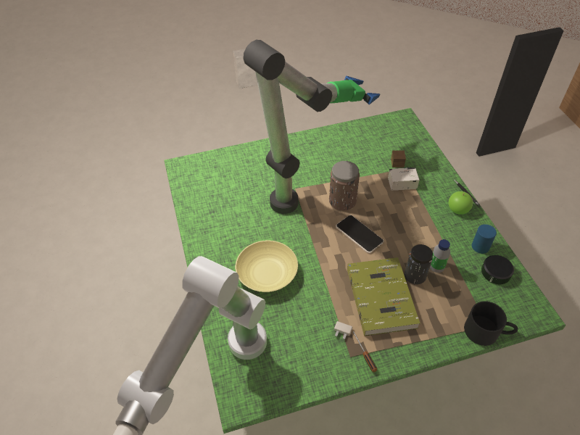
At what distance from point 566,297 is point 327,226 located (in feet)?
4.364

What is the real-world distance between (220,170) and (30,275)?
48.08 inches

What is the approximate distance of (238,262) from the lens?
157.1 centimetres

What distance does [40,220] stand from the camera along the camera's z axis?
8.851 feet

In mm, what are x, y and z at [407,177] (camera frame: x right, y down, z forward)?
(387, -132, 1766)

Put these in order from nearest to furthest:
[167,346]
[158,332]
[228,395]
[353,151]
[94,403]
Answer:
1. [167,346]
2. [228,395]
3. [353,151]
4. [94,403]
5. [158,332]

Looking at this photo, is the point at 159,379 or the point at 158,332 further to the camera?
the point at 158,332

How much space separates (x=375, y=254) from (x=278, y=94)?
0.568m

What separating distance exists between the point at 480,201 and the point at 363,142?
3.530 feet

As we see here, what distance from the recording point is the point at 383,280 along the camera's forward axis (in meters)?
1.523

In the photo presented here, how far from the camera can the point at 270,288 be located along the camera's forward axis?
153.8 cm

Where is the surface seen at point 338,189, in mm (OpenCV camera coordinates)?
(151, -86, 1658)

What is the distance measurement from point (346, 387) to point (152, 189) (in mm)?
1796

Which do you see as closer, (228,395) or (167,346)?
(167,346)

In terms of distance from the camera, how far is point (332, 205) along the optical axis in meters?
1.734

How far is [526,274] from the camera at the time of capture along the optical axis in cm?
156.9

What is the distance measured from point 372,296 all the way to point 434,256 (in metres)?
0.218

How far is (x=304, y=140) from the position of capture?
195.8cm

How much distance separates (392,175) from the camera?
177.1cm

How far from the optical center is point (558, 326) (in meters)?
1.458

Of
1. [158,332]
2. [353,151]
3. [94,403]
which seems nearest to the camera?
[353,151]

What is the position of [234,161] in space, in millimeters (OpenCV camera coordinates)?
(-195, -198, 1892)

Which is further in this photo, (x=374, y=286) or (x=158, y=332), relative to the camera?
(x=158, y=332)
